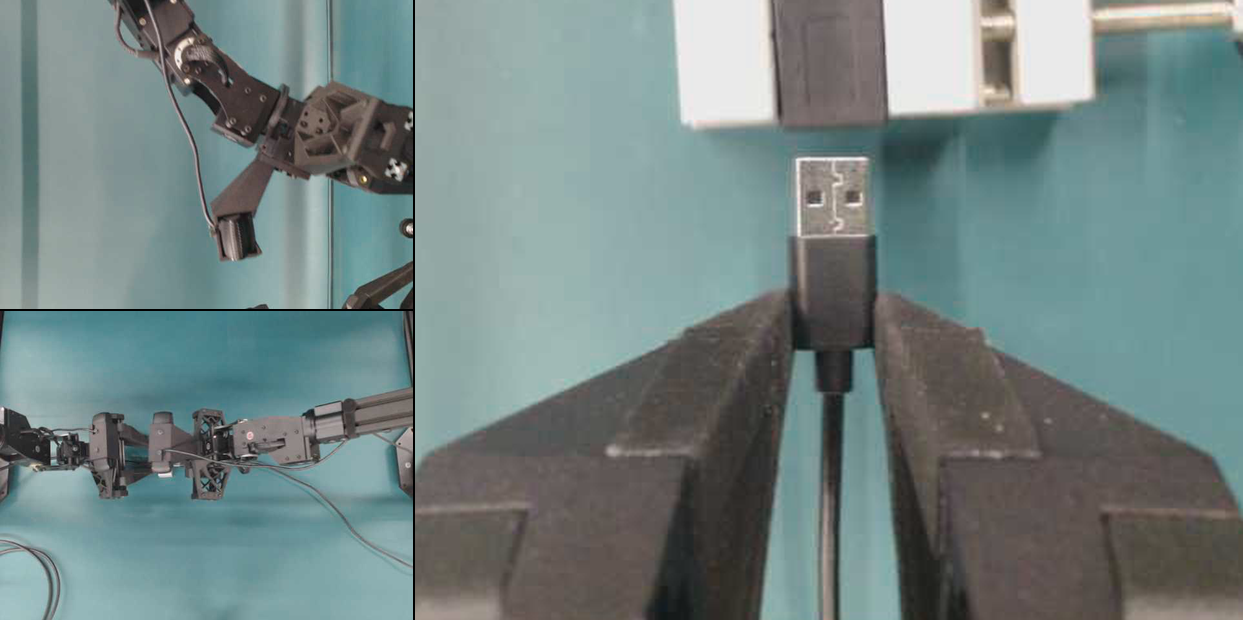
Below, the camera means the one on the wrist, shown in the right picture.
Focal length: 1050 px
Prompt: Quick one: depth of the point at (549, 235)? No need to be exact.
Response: Roughly 22 cm from the viewpoint.

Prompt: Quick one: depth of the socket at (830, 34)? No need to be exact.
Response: Roughly 19 cm from the viewpoint.

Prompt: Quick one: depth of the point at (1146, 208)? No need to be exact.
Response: Roughly 22 cm from the viewpoint.

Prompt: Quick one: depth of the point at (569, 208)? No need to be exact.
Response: Roughly 22 cm from the viewpoint.

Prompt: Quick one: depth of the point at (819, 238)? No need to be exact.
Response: Roughly 18 cm from the viewpoint.

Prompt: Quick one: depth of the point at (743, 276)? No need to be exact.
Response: Roughly 22 cm from the viewpoint.

